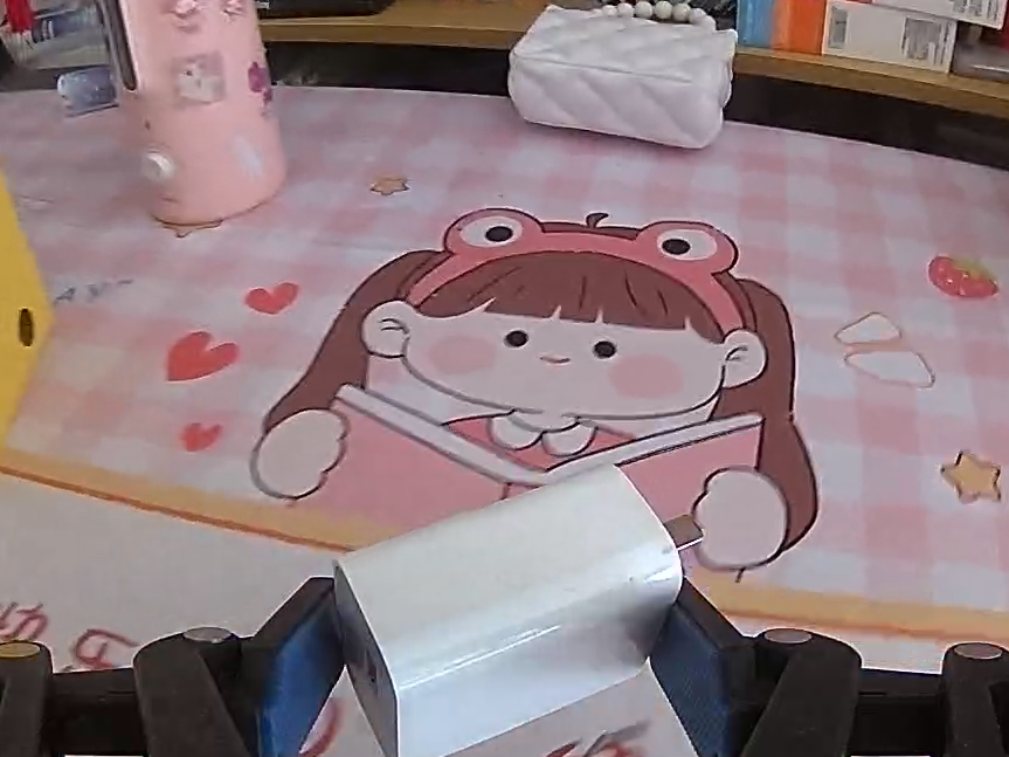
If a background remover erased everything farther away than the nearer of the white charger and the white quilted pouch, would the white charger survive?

yes

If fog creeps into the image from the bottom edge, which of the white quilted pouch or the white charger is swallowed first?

the white charger

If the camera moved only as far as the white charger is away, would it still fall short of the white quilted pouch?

yes

